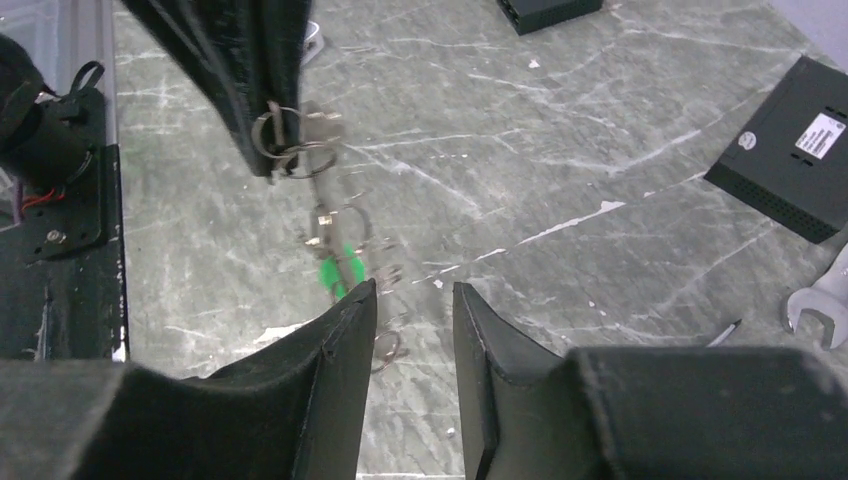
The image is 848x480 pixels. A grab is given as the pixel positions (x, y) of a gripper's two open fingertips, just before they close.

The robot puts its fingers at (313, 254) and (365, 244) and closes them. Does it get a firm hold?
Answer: Yes

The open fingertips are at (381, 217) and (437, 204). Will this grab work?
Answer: No

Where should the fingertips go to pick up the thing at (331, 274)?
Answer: [[304, 277], [381, 254]]

